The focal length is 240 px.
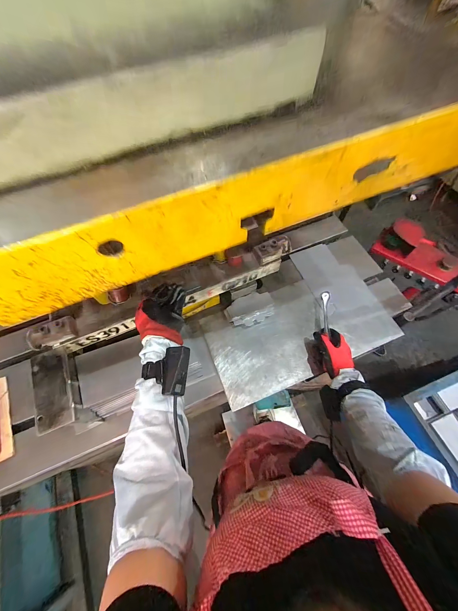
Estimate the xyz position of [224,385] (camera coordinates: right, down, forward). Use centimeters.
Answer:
(-1.1, 20.2, 61.3)

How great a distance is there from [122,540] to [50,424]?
0.329 meters

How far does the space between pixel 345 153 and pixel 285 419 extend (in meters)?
1.373

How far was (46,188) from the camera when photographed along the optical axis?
0.700ft

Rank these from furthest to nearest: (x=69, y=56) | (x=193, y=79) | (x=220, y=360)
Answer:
1. (x=220, y=360)
2. (x=193, y=79)
3. (x=69, y=56)

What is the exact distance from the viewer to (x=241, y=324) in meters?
0.660

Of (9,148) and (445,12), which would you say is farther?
(445,12)

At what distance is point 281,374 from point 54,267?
54.0cm

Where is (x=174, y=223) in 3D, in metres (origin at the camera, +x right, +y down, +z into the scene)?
(-0.051, -0.077, 0.229)

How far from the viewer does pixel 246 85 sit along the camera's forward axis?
0.221 m

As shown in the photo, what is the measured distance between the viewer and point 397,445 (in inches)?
14.77

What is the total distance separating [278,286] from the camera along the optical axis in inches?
28.77

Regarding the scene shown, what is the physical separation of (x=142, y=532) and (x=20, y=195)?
35.0 cm

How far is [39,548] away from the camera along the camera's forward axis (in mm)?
1058

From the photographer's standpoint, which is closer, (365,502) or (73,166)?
(73,166)

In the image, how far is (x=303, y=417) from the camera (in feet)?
4.576

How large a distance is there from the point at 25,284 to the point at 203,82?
9.23 inches

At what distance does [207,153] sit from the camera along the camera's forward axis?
225mm

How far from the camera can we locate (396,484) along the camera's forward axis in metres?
0.346

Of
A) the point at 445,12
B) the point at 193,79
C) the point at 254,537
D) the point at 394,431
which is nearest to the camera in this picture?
the point at 193,79

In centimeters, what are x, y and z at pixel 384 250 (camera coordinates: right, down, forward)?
(71.9, -25.3, 112.3)

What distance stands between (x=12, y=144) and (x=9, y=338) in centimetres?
71.0

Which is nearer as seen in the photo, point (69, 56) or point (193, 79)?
point (69, 56)
